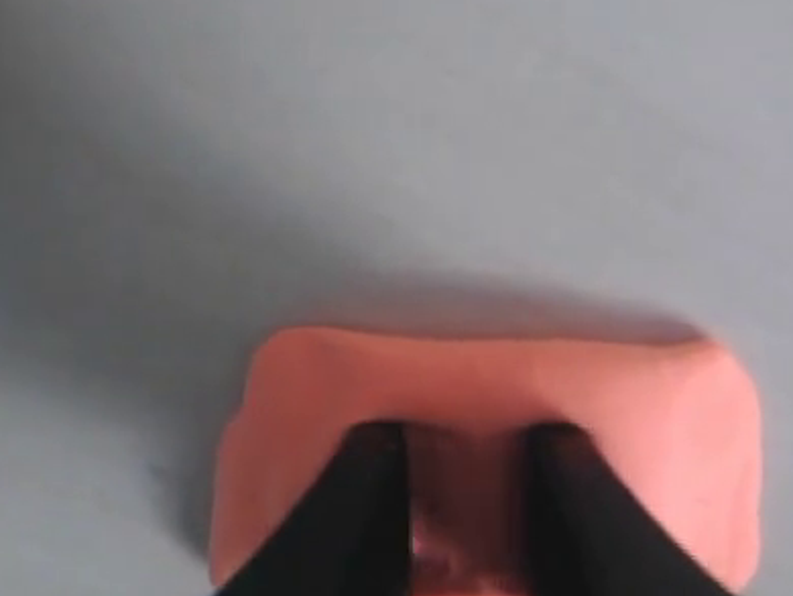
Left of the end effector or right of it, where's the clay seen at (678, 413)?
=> right
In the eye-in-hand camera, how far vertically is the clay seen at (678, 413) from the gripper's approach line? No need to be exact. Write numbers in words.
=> up thirteen millimetres
